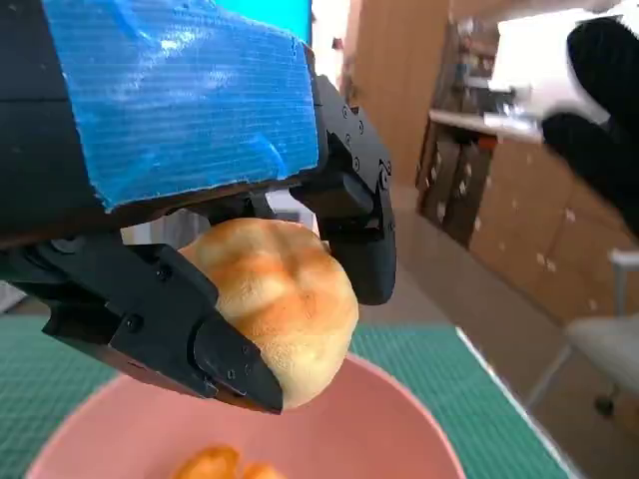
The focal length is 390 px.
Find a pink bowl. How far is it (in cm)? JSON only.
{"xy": [366, 429], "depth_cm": 25.0}
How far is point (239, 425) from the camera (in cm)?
25.8
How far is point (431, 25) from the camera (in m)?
3.456
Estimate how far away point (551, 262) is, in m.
1.990
